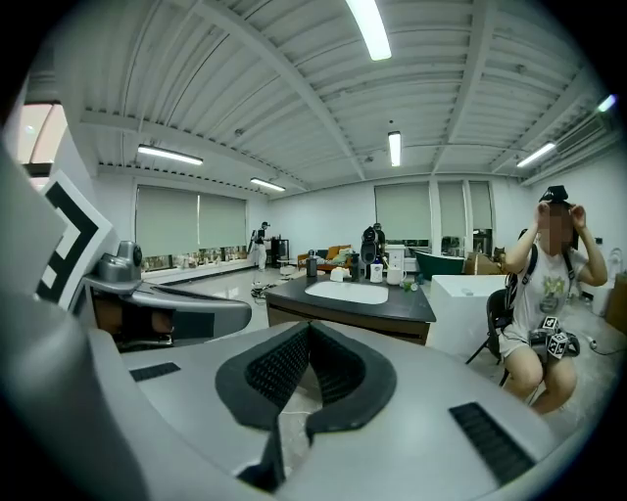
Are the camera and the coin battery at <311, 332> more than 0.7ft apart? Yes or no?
not in view
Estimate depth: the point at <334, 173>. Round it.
13ft
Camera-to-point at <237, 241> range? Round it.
16ft
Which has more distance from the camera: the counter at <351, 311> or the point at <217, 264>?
the point at <217, 264>
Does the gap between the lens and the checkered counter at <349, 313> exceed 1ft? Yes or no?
not in view
